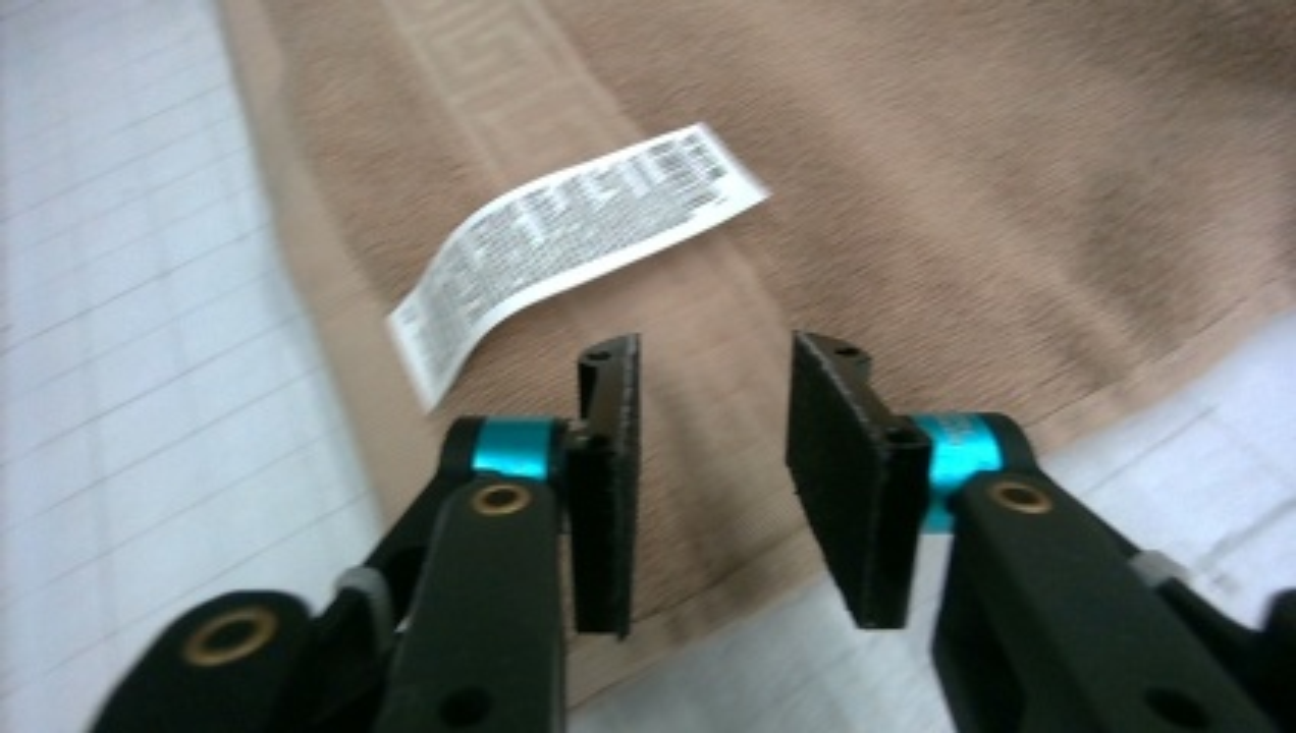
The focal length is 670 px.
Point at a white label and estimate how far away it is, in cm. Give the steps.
Location: (573, 255)
Opposite edges: (399, 344), (720, 142)
Span in pixels = √((720 - 399)² + (344 - 142)²) = 379 px
True span ≈ 9.6 cm
Depth = focal length × true span / span in pixels = 670 × 9.6 / 379 = 17.0 cm
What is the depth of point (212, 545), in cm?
14.4
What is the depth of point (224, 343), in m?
0.173
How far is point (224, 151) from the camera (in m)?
0.213
